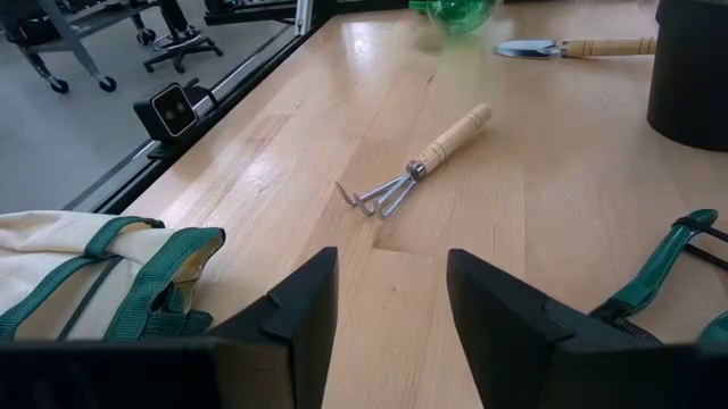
Which wording, farther from or closer to, turns 'the rake @ <421, 165> is ___ the lens than the shears @ <655, 270>' into a correct statement?
=> Farther from.
If a laser dot intended for the shears @ <655, 270> fell on the rake @ <421, 165>, would the dot be off to the left or right of where it should be?
=> Left.
Should a rope on the shears @ <655, 270> be pulled rightwards to centre it in the frame?
=> No.
